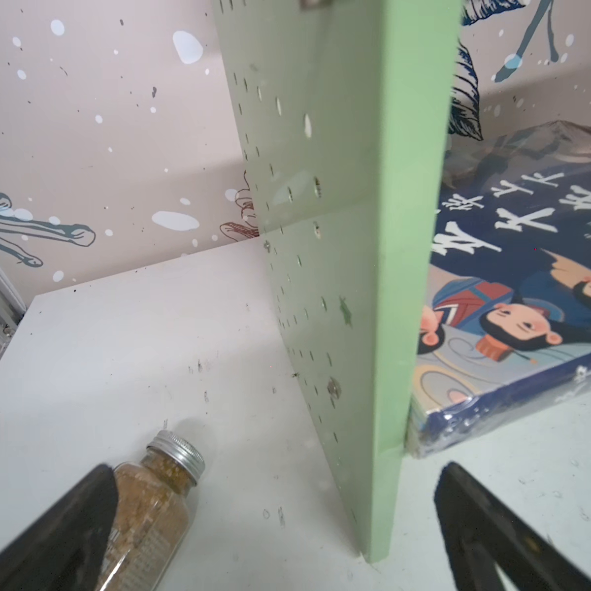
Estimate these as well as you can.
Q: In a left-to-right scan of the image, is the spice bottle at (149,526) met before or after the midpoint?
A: Before
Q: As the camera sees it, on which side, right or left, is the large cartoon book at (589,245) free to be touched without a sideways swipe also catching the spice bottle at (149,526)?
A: Right
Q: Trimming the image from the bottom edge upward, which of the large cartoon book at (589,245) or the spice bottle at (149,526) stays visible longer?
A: The large cartoon book
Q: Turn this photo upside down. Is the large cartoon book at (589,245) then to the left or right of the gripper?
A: Left
